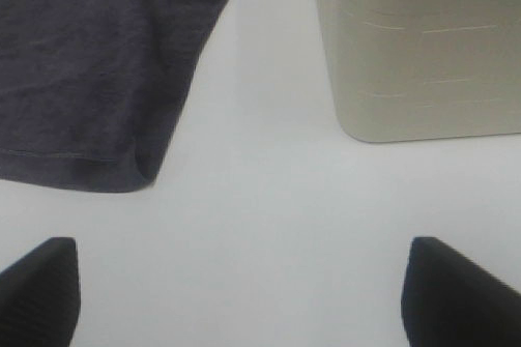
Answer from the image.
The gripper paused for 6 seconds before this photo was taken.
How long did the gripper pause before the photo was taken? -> 6 seconds
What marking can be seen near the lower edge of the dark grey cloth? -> A hem line runs along near its lower edge.
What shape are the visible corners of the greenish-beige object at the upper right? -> Rounded
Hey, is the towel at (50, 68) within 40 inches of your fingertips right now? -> Yes
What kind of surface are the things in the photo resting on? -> A plain white surface
